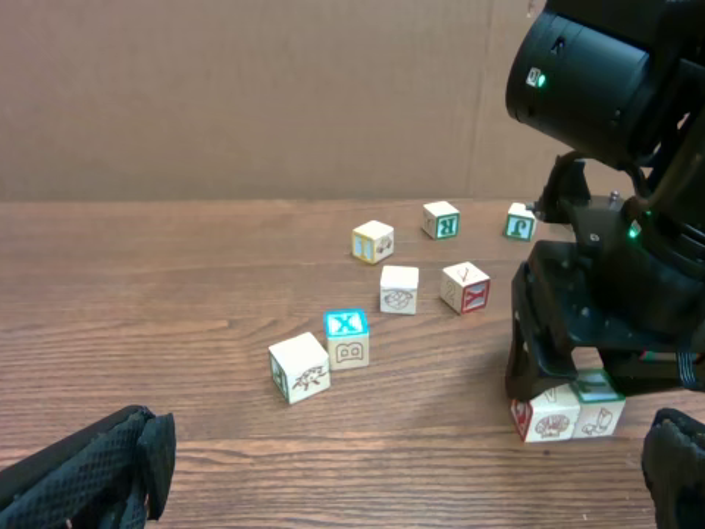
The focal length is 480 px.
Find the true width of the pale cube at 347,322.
Approximately 0.030 m
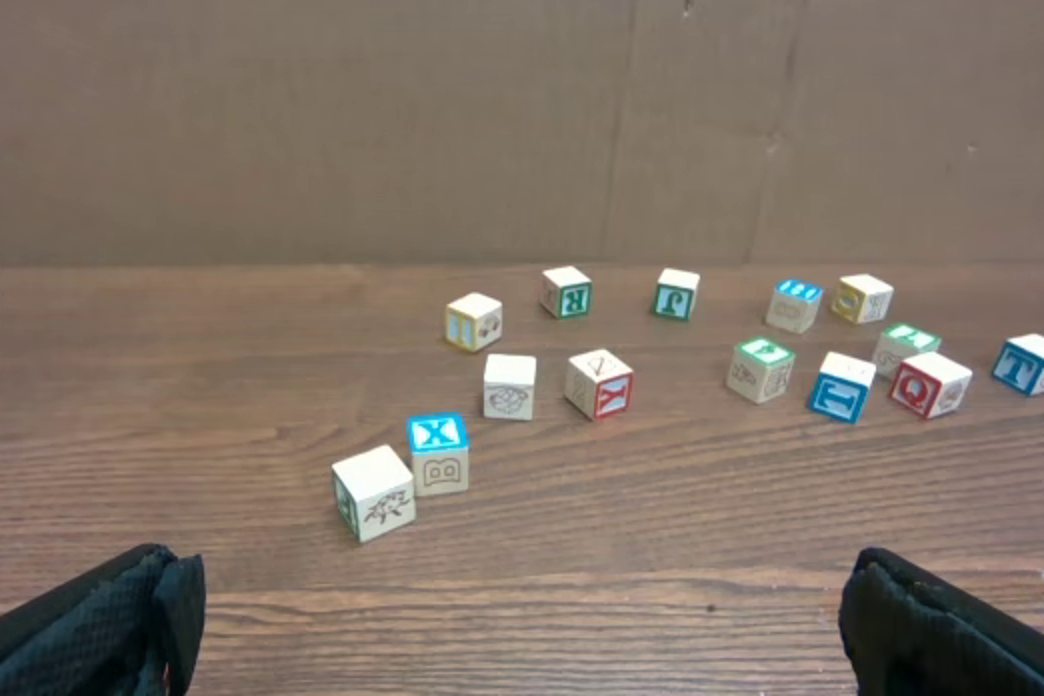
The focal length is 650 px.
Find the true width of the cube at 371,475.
Approximately 0.039 m
